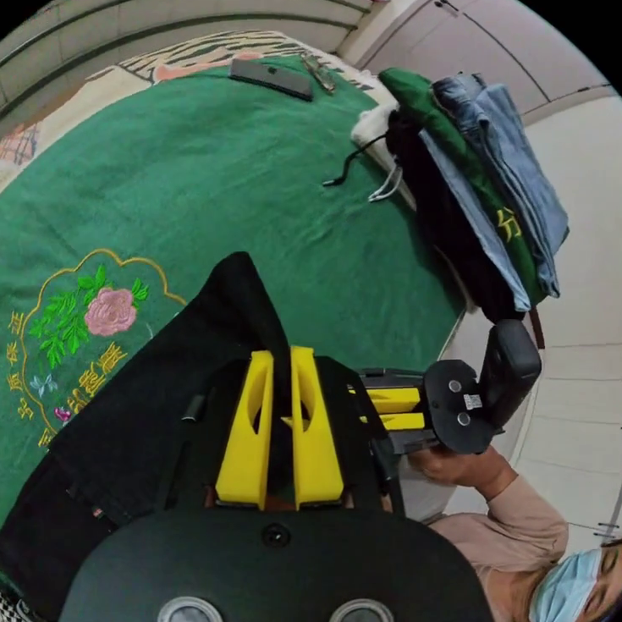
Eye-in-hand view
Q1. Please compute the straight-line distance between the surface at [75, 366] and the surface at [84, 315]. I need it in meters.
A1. ~0.059 meters.

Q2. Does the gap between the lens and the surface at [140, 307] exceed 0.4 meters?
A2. No.

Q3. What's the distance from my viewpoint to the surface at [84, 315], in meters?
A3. ~0.194 meters.

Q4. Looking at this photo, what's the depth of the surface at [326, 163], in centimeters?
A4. ~37.6 centimeters.

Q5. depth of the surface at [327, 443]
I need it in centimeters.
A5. ~7.0 centimeters.

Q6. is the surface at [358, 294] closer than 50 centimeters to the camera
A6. Yes.

